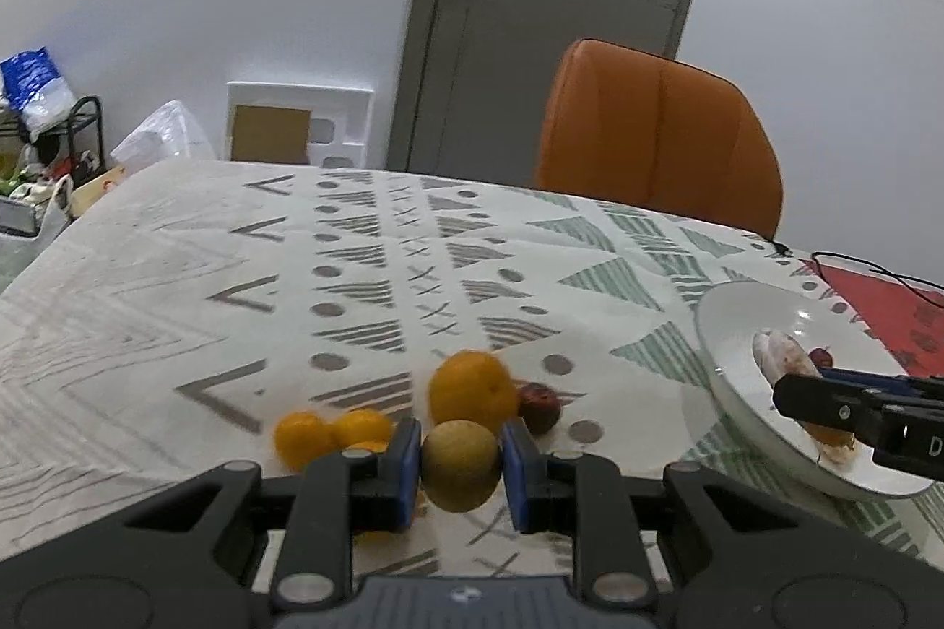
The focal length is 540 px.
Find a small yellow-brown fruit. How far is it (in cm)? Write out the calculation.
Position in the image: (461, 463)
Opposite edges: (461, 420), (461, 513)
Size in the image = 513 - 420 = 93 px
Physical size ≈ 2.4 cm
Depth = focal length × physical size / size in the image = 540 × 2.4 / 93 = 13.9 cm
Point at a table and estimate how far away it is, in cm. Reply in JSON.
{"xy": [128, 282], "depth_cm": 28.4}
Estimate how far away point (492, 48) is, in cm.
153.0
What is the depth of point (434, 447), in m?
0.131
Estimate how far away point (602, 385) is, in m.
0.290
